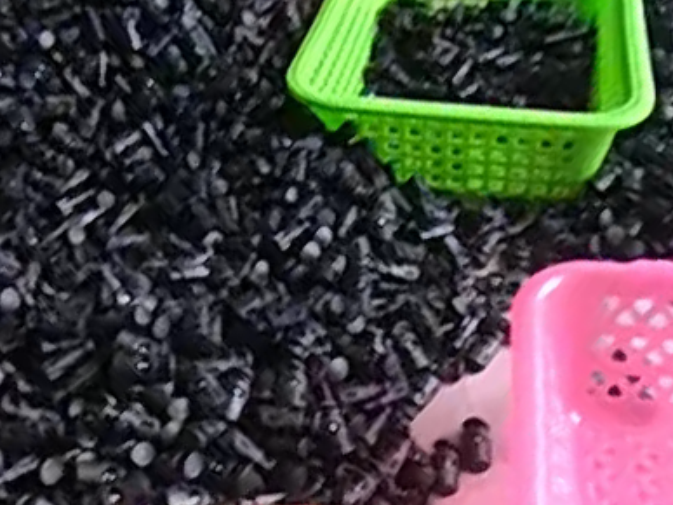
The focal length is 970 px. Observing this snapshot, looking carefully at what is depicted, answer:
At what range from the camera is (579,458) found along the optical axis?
18.27 inches

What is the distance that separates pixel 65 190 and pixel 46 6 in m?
0.149

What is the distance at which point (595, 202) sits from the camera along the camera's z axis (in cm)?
60.9

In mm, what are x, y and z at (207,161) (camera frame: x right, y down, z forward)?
(-82, -58, 613)

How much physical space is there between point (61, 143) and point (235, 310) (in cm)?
18.9

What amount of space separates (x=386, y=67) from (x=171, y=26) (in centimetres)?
18.1

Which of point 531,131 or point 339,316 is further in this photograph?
point 531,131

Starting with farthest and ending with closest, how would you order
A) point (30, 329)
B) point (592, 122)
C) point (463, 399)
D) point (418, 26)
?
point (418, 26)
point (592, 122)
point (463, 399)
point (30, 329)

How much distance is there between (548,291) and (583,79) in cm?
34.0

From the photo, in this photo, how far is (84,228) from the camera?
564mm

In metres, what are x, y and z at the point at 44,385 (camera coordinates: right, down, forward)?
(-0.135, 0.061, 0.445)

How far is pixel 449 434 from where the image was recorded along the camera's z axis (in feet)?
1.626

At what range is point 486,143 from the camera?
1.986 feet

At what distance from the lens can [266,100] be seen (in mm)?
645

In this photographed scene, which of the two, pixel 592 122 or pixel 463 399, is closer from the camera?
pixel 463 399

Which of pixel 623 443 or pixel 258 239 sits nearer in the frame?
pixel 623 443

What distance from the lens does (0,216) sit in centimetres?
55.3

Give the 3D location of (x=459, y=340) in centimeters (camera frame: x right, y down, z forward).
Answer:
(6.7, 4.8, 53.3)

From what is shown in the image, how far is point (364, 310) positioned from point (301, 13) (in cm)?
29.8

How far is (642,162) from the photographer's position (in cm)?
61.9

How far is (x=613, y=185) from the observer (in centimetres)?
61.3

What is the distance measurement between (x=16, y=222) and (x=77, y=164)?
6.2 cm

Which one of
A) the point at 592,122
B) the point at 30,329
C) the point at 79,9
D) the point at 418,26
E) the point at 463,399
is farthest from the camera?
the point at 418,26
